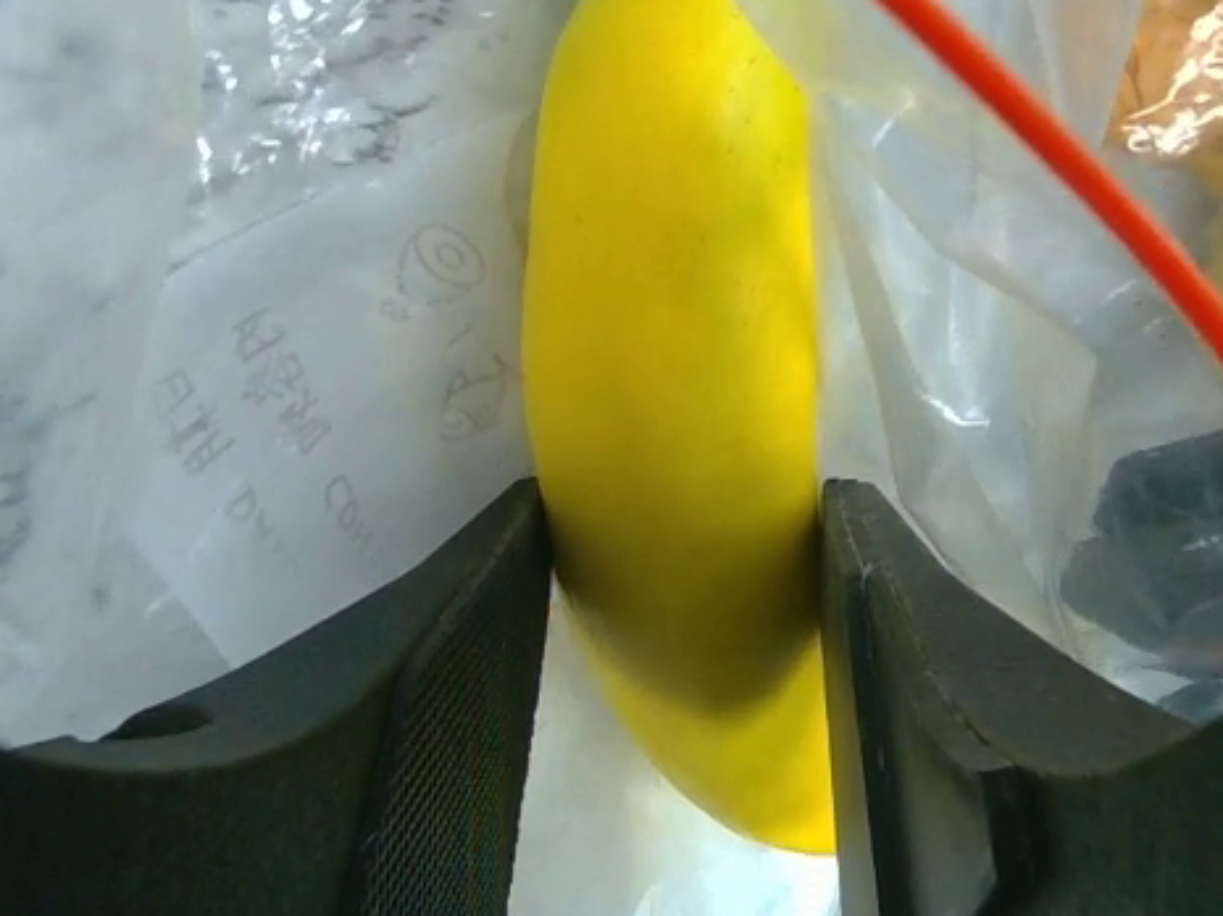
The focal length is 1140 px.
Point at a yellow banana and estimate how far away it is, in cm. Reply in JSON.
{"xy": [669, 322], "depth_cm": 12.3}
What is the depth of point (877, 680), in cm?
8.6
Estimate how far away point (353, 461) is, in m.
0.137
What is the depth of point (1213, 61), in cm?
17.5
